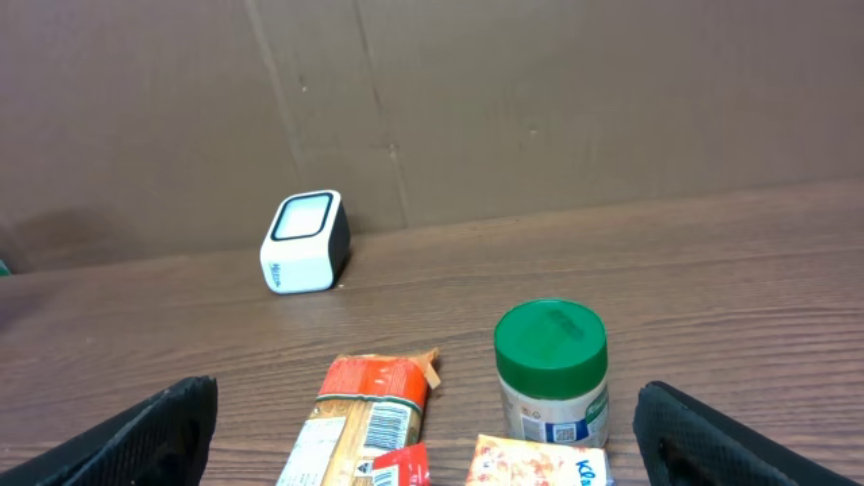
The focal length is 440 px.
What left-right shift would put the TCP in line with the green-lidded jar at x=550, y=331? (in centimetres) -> 7.2 cm to the right
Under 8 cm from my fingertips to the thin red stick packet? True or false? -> False
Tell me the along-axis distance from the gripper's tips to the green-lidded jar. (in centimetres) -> 14.5 cm
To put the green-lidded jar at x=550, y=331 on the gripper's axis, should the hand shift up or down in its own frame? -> Down
